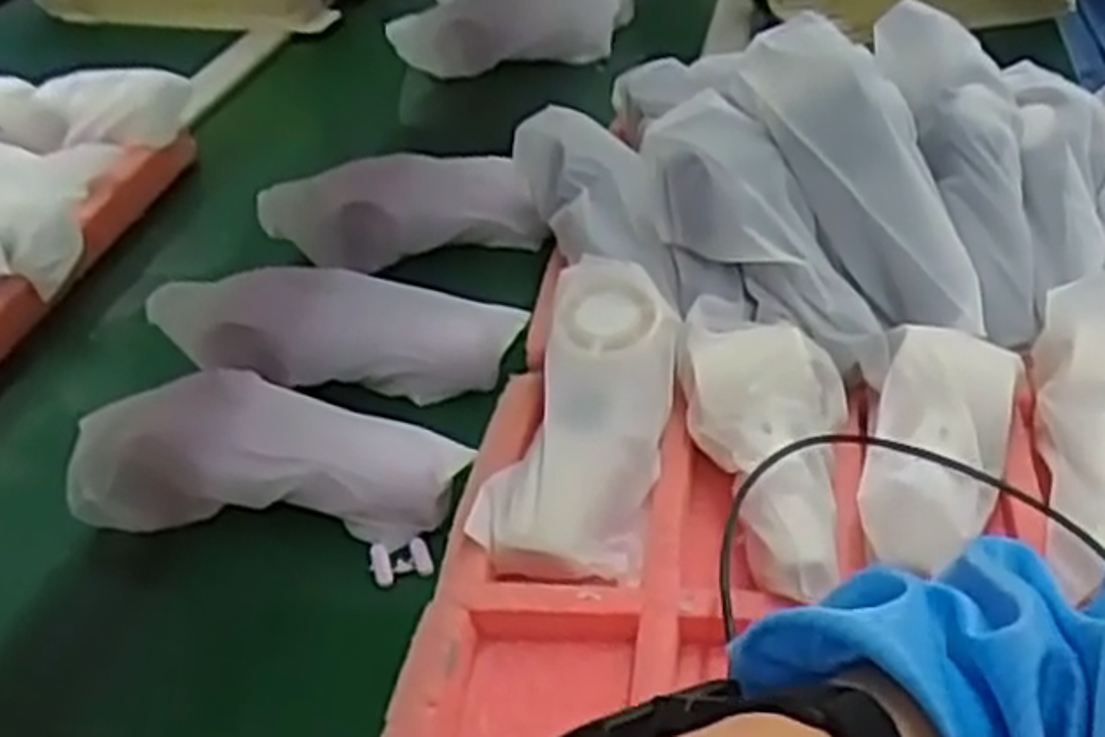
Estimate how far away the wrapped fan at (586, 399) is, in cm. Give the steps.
Opposite edges: (611, 259), (544, 579)
Actual size ≈ 15.7 cm
Apparent size = √((611 − 544)² + (579 − 259)²) = 327 px
Focal length ≈ 1190 px
Depth = focal length × actual size / apparent size = 1190 × 15.7 / 327 = 57.1 cm
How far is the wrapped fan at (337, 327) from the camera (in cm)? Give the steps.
Opposite edges: (147, 304), (504, 353)
Actual size ≈ 20.1 cm
Apparent size = √((504 − 147)² + (353 − 304)²) = 360 px
Depth = focal length × actual size / apparent size = 1190 × 20.1 / 360 = 66.4 cm
